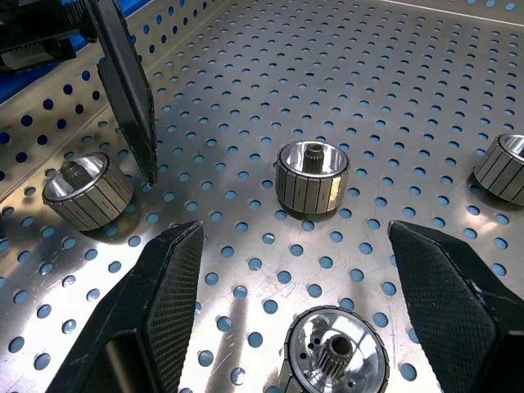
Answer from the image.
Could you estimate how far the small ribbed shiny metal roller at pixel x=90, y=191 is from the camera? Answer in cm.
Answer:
14.8 cm
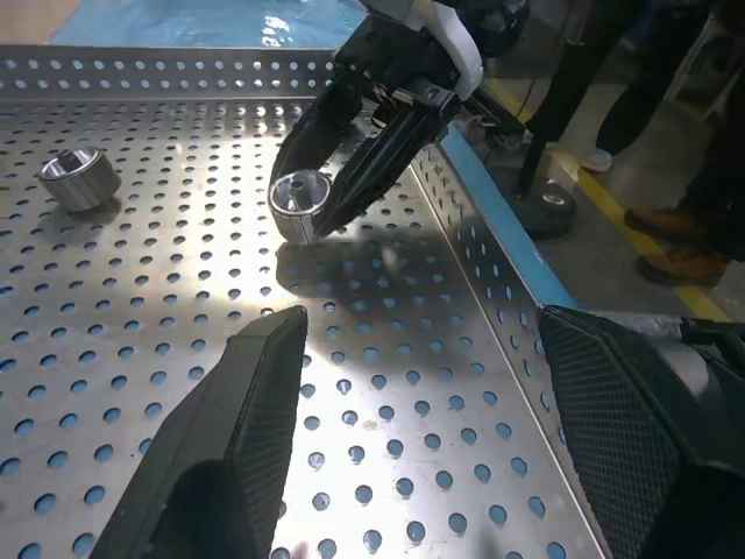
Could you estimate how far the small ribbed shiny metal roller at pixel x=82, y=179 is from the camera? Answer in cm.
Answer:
23.9 cm
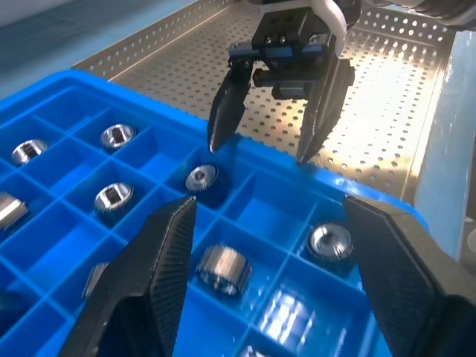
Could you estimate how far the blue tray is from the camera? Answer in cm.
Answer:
19.7 cm
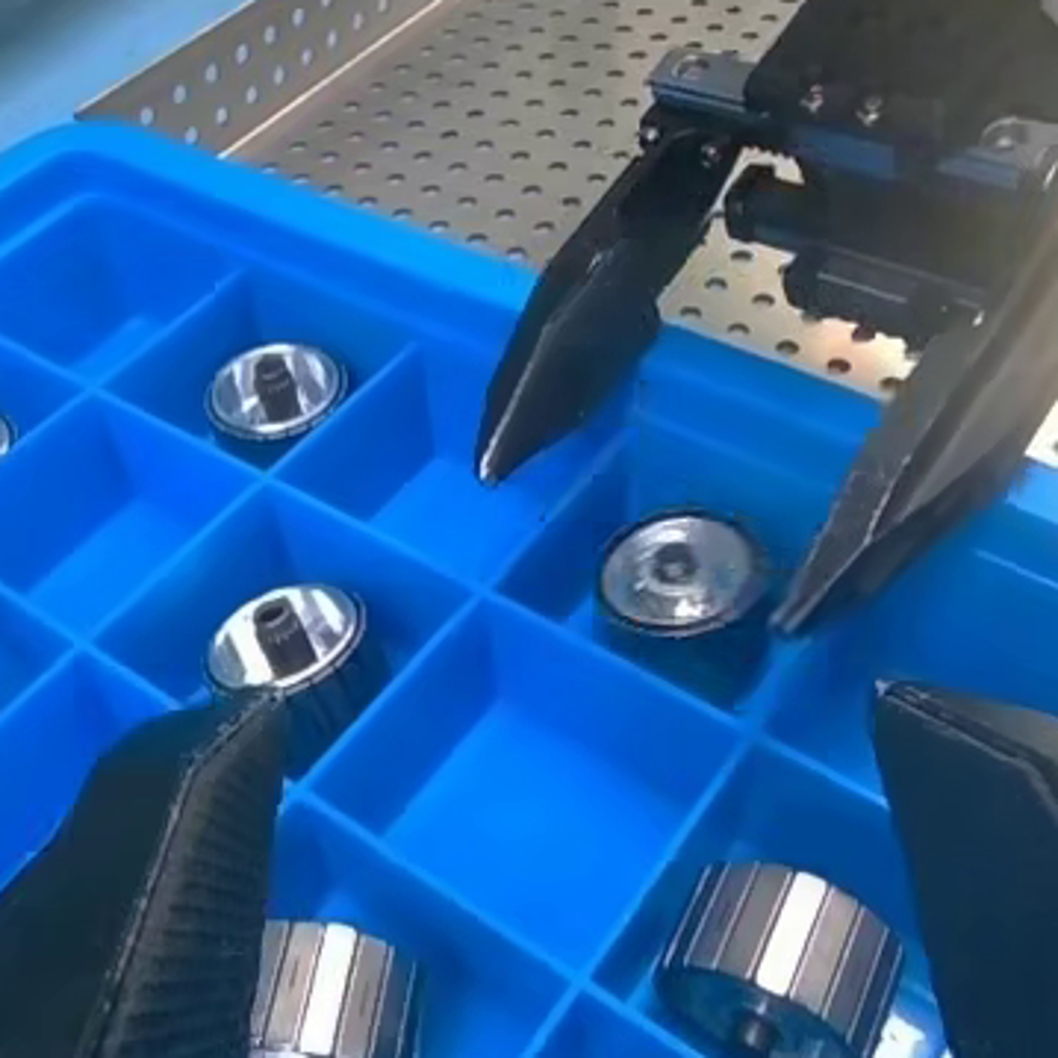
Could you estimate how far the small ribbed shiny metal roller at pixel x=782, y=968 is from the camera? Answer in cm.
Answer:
17.3 cm
